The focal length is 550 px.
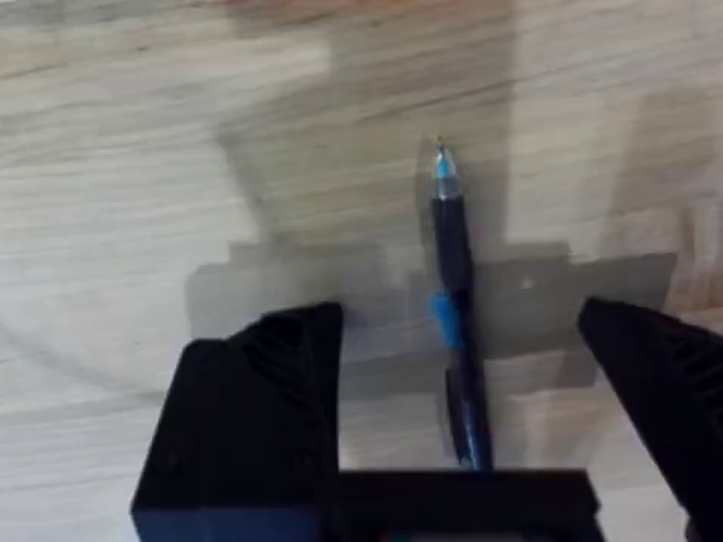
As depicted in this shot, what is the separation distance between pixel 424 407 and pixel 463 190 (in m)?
0.09

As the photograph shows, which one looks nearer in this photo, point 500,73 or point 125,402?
point 500,73

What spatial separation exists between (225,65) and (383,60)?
0.05 metres

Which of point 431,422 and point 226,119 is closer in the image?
point 226,119

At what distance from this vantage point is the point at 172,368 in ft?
0.67

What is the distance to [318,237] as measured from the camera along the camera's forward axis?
0.632 ft

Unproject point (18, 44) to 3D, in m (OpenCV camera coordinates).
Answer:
(-0.100, -0.066, 0.156)

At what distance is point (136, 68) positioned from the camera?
0.16 metres

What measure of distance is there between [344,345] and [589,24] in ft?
0.45

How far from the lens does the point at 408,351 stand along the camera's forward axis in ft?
0.71

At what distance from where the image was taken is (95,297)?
19.0 centimetres

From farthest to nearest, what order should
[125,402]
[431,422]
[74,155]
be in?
[431,422] → [125,402] → [74,155]

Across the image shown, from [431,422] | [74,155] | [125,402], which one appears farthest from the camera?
[431,422]

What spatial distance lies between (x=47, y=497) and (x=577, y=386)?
0.23m

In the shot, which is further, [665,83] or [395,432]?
[395,432]

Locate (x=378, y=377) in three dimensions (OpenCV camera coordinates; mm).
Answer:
(7, 42, 219)

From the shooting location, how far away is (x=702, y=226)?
8.32 inches

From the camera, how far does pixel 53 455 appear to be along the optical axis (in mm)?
213

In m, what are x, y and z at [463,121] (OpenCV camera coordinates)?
(0.033, -0.049, 0.184)

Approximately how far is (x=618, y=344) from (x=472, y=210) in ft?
0.21

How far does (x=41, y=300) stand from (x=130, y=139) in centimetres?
6.7

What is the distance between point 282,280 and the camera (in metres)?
0.20

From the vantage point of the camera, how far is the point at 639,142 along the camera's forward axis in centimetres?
19.5
